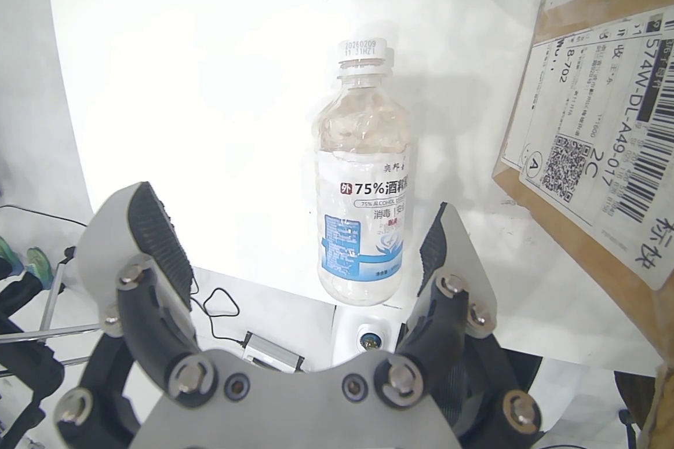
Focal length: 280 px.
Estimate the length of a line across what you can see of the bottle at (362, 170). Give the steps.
True span ≈ 16.7 cm
Edge pixels: (358, 40), (367, 305)
Apparent span = √((367 − 358)² + (305 − 40)²) = 265 px
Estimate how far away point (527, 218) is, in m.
0.209
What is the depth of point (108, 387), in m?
0.065
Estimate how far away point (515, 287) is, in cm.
23.3
